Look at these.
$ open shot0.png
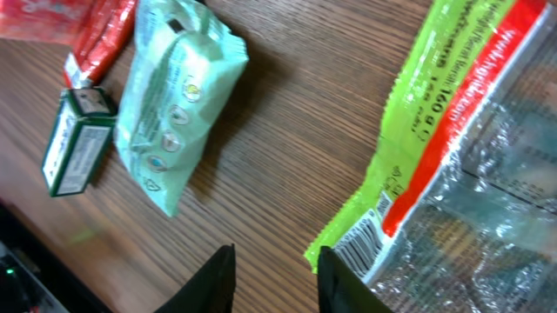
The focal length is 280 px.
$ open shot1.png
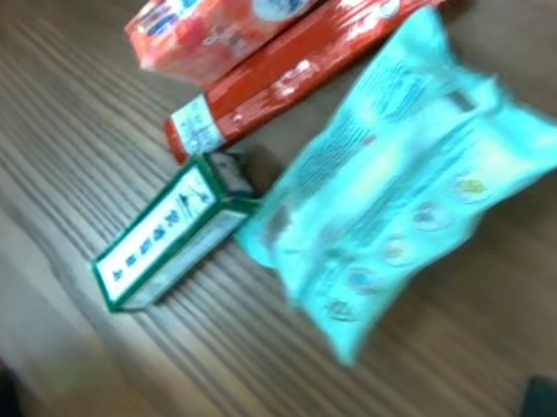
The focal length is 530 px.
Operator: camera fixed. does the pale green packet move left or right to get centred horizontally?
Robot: Left.
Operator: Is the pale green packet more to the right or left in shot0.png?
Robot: Left.
